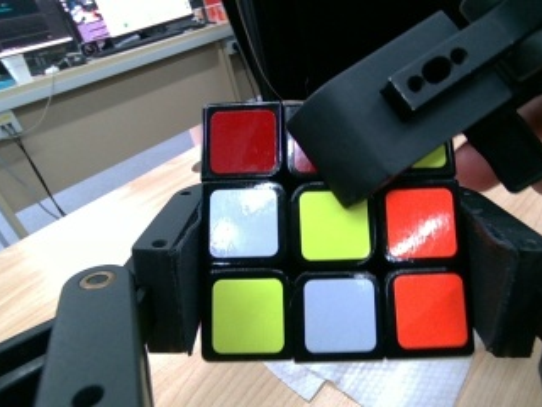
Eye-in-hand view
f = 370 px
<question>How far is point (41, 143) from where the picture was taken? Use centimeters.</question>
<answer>140.5 cm</answer>
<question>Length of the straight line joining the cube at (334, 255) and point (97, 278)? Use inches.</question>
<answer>1.9 in</answer>
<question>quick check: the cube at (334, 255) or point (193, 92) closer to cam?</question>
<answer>the cube at (334, 255)</answer>
